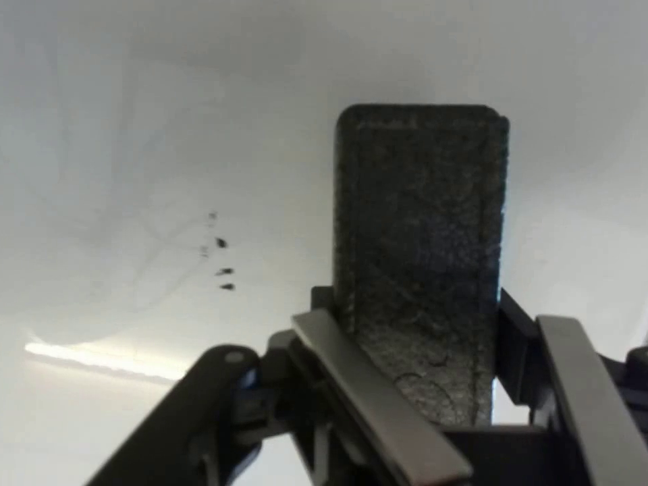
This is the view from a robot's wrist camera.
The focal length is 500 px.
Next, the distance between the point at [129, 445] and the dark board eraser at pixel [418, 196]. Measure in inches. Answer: 3.7
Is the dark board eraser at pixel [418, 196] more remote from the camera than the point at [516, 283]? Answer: Nope.
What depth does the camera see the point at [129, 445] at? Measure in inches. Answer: 3.3
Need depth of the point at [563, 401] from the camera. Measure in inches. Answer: 3.8
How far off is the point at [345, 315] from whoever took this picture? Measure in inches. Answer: 5.7
